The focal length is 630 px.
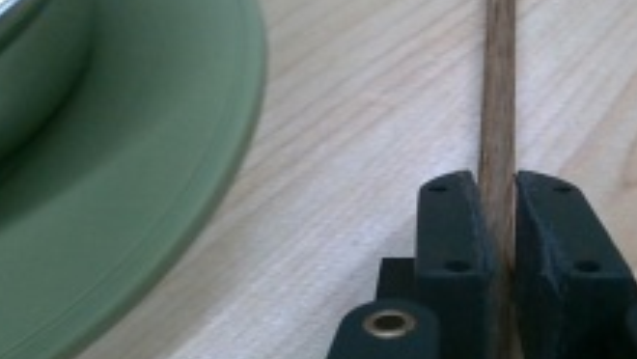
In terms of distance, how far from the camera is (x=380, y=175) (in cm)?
16.5

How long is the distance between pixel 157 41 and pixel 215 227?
6.6 centimetres

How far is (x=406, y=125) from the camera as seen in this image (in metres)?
0.174

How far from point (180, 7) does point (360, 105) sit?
0.066 meters

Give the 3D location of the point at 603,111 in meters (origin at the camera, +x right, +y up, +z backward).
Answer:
(0.079, 0.019, -0.165)

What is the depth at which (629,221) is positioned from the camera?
0.147m

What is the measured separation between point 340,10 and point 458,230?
12.8cm

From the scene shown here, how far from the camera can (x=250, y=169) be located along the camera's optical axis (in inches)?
6.63

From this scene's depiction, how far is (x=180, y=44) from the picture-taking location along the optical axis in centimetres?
19.3

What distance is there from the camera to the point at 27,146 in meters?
0.170

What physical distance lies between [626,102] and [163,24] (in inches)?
5.41

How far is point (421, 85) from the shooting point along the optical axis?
0.181m

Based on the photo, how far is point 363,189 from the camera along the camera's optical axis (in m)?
0.162

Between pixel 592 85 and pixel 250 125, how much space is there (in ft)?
0.316

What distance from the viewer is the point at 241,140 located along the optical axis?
17.2 centimetres

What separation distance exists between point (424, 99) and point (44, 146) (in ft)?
0.324

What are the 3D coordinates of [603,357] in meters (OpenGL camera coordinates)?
(0.035, -0.022, -0.073)

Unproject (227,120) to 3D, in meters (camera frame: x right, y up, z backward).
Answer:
(-0.023, 0.016, -0.176)
